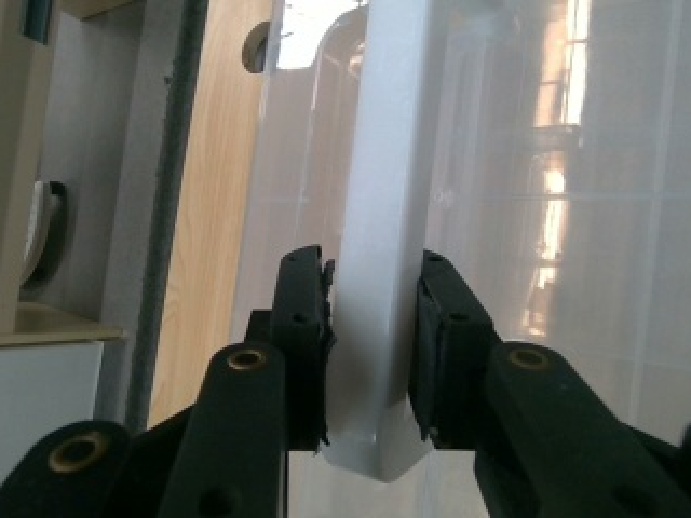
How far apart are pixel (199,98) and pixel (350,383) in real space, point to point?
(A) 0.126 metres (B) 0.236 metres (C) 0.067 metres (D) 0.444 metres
(D)

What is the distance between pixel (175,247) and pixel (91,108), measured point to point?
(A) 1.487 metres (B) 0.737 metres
(A)

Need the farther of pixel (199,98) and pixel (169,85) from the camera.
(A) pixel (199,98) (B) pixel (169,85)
(B)

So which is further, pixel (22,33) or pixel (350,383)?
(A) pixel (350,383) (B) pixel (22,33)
(B)

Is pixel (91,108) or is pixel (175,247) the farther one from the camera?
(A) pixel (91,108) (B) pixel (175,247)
(A)

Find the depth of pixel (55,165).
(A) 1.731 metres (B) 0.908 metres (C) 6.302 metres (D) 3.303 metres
(A)

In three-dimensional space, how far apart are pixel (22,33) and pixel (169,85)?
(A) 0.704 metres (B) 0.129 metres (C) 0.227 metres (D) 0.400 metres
(D)

